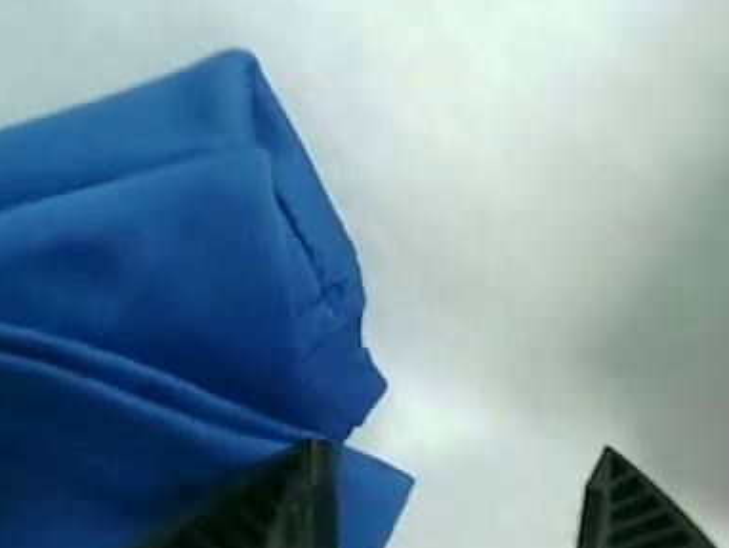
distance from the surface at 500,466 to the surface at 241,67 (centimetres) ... 7.2
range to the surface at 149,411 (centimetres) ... 12.2
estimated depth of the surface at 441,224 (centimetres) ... 12.6
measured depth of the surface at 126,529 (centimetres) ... 12.8
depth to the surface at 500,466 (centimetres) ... 13.6
